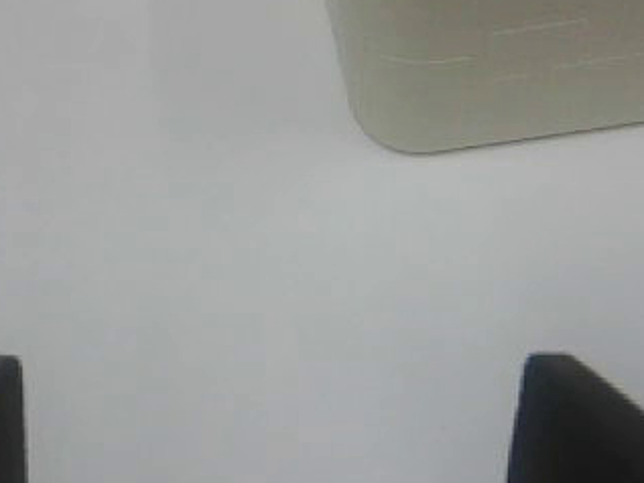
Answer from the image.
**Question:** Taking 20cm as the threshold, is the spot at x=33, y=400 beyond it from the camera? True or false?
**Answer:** True.

